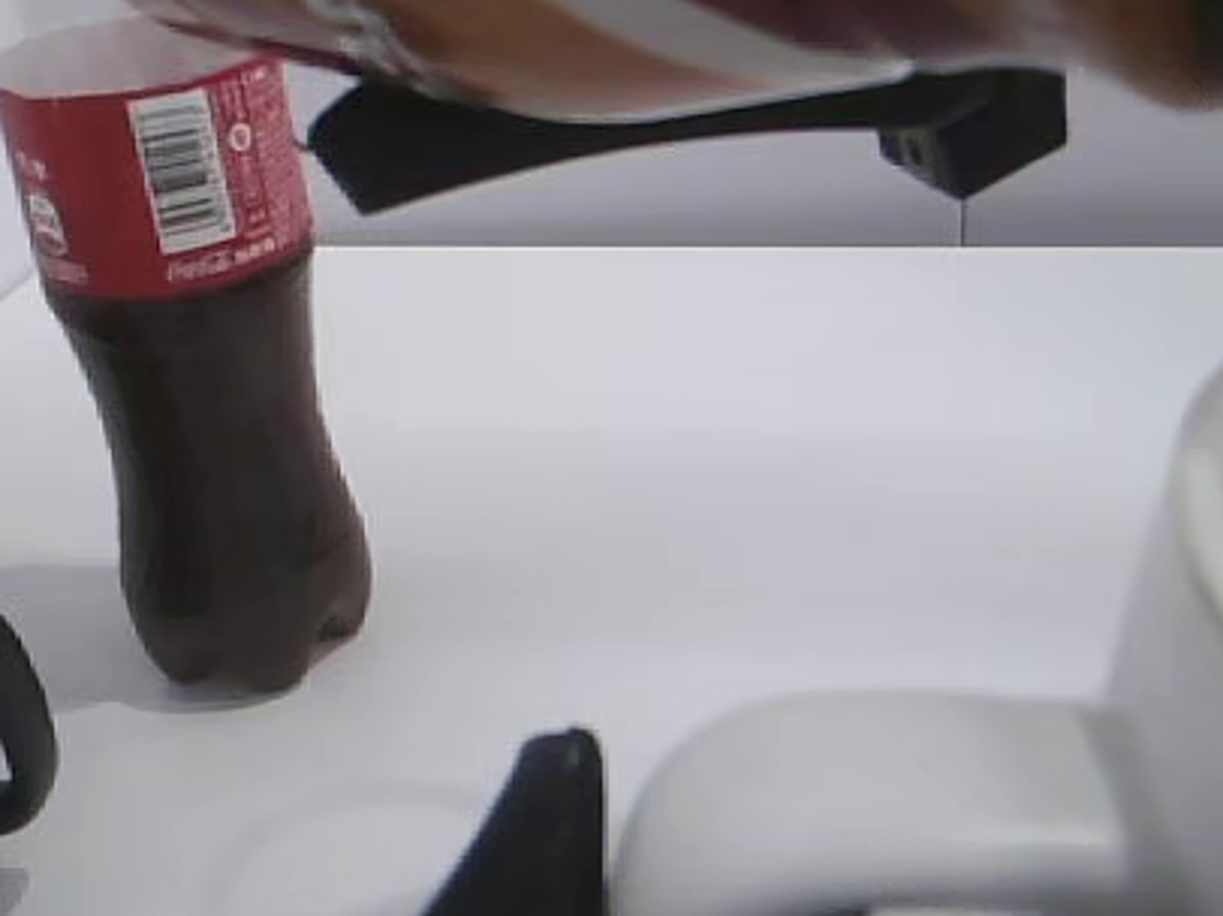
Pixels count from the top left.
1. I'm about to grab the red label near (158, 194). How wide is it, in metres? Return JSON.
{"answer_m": 0.059}
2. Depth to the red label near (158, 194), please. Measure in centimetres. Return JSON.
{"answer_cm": 30.6}
